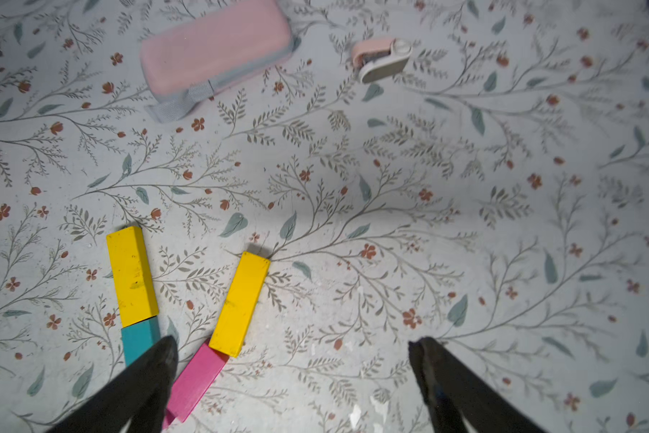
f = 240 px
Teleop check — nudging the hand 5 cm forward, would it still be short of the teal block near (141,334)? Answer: yes
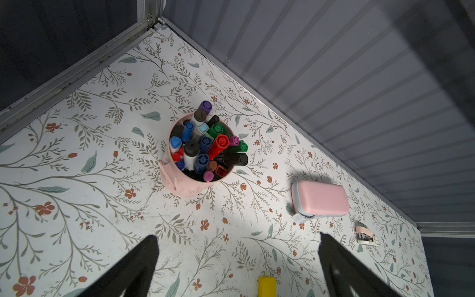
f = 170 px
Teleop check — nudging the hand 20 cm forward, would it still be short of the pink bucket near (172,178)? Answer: no
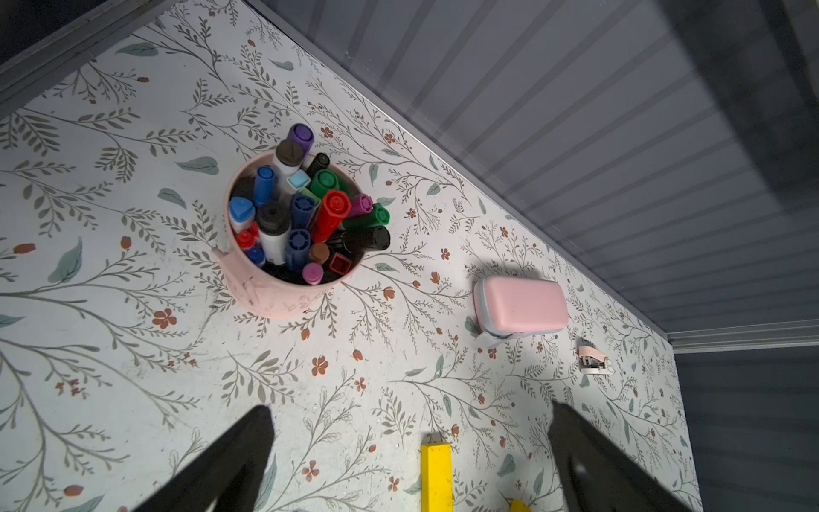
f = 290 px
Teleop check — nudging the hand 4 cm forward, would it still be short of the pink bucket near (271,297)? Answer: yes
